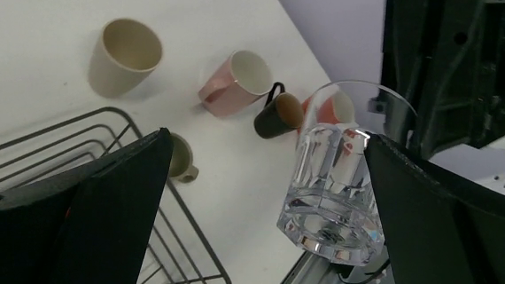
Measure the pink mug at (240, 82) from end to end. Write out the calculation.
Real size ≈ 12.4 cm
Edge pixels: (211, 112), (263, 59)
Apparent size = √((263 − 211)² + (112 − 59)²) = 74 px
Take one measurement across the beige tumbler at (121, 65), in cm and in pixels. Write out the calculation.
Real size ≈ 11.5 cm
Edge pixels: (108, 97), (140, 23)
Apparent size = √((140 − 108)² + (97 − 23)²) = 81 px
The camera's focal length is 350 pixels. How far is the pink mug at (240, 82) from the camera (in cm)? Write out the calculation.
Depth = focal length × real size / apparent size = 350 × 12.4 / 74 = 58.6 cm
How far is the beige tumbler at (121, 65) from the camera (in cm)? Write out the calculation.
Depth = focal length × real size / apparent size = 350 × 11.5 / 81 = 49.7 cm
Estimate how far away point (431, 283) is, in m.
0.086
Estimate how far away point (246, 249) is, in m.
0.529
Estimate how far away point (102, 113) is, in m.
0.474
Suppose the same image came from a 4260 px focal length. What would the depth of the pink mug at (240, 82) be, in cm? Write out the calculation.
Depth = focal length × real size / apparent size = 4260 × 12.4 / 74 = 713.8 cm
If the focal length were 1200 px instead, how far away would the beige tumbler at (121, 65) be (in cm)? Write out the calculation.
Depth = focal length × real size / apparent size = 1200 × 11.5 / 81 = 170.4 cm
